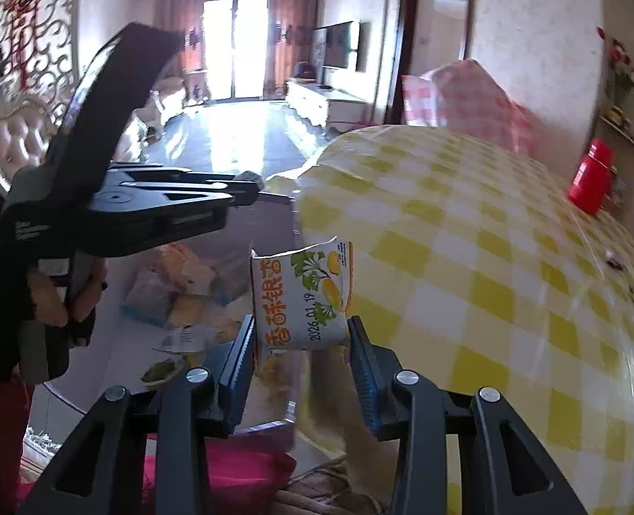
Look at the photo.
Q1. How much depth separates the spot at pixel (160, 374) from the spot at pixel (350, 71)? No need to be exact.
A1. 9 ft

Q2. How far does the spot at pixel (277, 69) lie from the point of view of this shot? No need to be exact.
A2. 14 ft

Q3. How distant is the spot at pixel (277, 69) from the spot at pixel (370, 346)? No need to be exact.
A3. 19 ft

Q4. Please identify which of the spot at pixel (370, 346) and the spot at pixel (405, 65) is nearest the camera.
A4. the spot at pixel (370, 346)

Q5. How far is the spot at pixel (369, 85) from where the picture was taken? No need to be exact.
A5. 9 ft

Q6. Q: distance between the spot at pixel (350, 71) and the spot at pixel (160, 374)? No need to be exact.
A6. 13 ft

Q7. What distance separates the spot at pixel (369, 85) from the spot at pixel (405, 65)? No need to be exact.
A7. 2 ft

